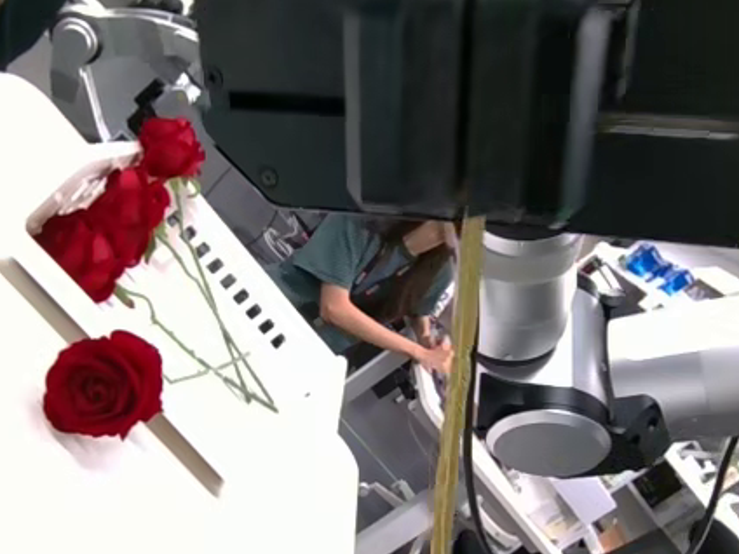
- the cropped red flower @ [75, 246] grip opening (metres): 0.048
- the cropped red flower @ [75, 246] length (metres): 0.081
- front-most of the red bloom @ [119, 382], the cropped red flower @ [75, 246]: red bloom
